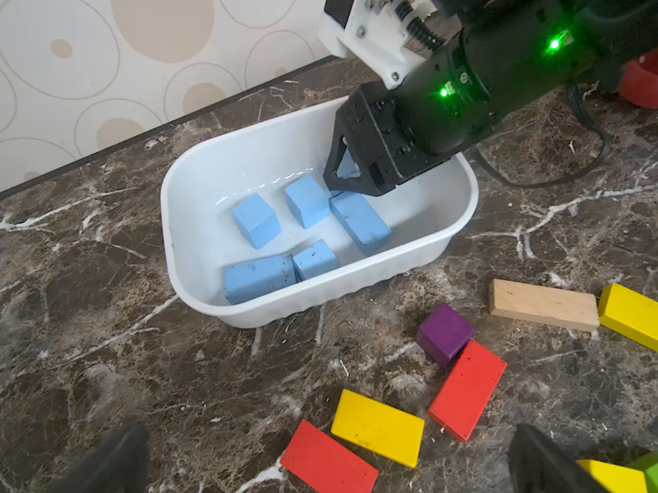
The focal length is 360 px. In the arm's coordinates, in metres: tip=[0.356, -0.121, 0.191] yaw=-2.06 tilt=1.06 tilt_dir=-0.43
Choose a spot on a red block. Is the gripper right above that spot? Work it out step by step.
Red block: pixel (317, 459)
Going straight down, the gripper lands at: (354, 471)
Offset right in the image ≈ -0.025 m
Offset up in the image ≈ 0.007 m
Image right, in the arm's axes = (cos(yaw), sin(yaw)) = (cos(-2.06), sin(-2.06)) = (-0.470, -0.883)
Image up, in the arm's axes = (-sin(yaw), cos(yaw)) = (0.883, -0.470)
Move = offset right × image right + offset up × image up = -0.025 × (-0.470, -0.883) + 0.007 × (0.883, -0.470) = (0.018, 0.019) m
Target = tip + move = (0.356, -0.121) + (0.018, 0.019) = (0.374, -0.102) m
Length of the move = √(0.018² + 0.019²) = 0.026 m
Lined up (within 0.02 m)? 0.026 ≥ 0.02, so no
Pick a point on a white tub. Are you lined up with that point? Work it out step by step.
White tub: pixel (256, 159)
Going straight down, the gripper lands at: (354, 471)
Offset right in the image ≈ -0.084 m
Offset up in the image ≈ 0.239 m
Image right, in the arm's axes = (cos(yaw), sin(yaw)) = (cos(-2.06), sin(-2.06)) = (-0.470, -0.883)
Image up, in the arm's axes = (-sin(yaw), cos(yaw)) = (0.883, -0.470)
Move = offset right × image right + offset up × image up = -0.084 × (-0.470, -0.883) + 0.239 × (0.883, -0.470) = (0.251, -0.038) m
Target = tip + move = (0.356, -0.121) + (0.251, -0.038) = (0.607, -0.159) m
Length of the move = √(0.251² + (-0.038)²) = 0.254 m
Lined up (within 0.02 m)? 0.254 ≥ 0.02, so no
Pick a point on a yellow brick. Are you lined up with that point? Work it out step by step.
Yellow brick: pixel (625, 481)
Going straight down, the gripper lands at: (354, 471)
Offset right in the image ≈ 0.158 m
Offset up in the image ≈ -0.005 m
Image right, in the arm's axes = (cos(yaw), sin(yaw)) = (cos(-2.06), sin(-2.06)) = (-0.470, -0.883)
Image up, in the arm's axes = (-sin(yaw), cos(yaw)) = (0.883, -0.470)
Move = offset right × image right + offset up × image up = 0.158 × (-0.470, -0.883) + (-0.005) × (0.883, -0.470) = (-0.079, -0.137) m
Target = tip + move = (0.356, -0.121) + (-0.079, -0.137) = (0.277, -0.258) m
Length of the move = √((-0.079)² + (-0.137)²) = 0.158 m
Lined up (within 0.02 m)? 0.158 ≥ 0.02, so no
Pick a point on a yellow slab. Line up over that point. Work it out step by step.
Yellow slab: pixel (640, 318)
Going straight down, the gripper lands at: (354, 471)
Offset right in the image ≈ 0.216 m
Offset up in the image ≈ 0.091 m
Image right, in the arm's axes = (cos(yaw), sin(yaw)) = (cos(-2.06), sin(-2.06)) = (-0.470, -0.883)
Image up, in the arm's axes = (-sin(yaw), cos(yaw)) = (0.883, -0.470)
Move = offset right × image right + offset up × image up = 0.216 × (-0.470, -0.883) + 0.091 × (0.883, -0.470) = (-0.021, -0.233) m
Target = tip + move = (0.356, -0.121) + (-0.021, -0.233) = (0.335, -0.354) m
Length of the move = √((-0.021)² + (-0.233)²) = 0.234 m
Lined up before moving (within 0.02 m)? 0.234 ≥ 0.02, so no
